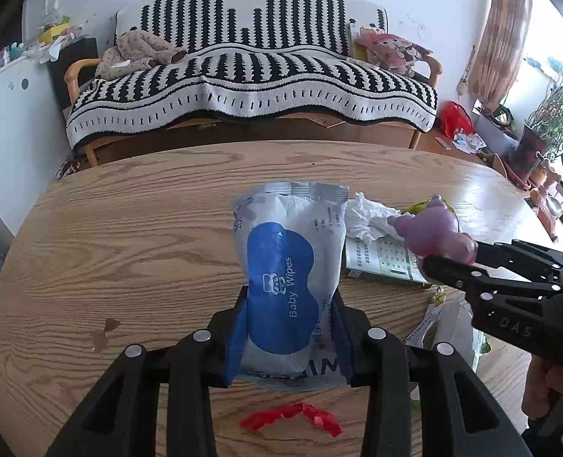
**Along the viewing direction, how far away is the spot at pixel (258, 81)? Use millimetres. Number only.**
676

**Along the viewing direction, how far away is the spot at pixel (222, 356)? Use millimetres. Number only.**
68

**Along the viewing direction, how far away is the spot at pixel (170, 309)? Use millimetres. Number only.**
181

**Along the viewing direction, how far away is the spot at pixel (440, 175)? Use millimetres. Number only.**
354

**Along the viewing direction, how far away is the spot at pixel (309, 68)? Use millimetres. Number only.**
697

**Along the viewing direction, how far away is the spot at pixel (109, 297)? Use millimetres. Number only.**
178

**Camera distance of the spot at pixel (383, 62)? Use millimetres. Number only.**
850

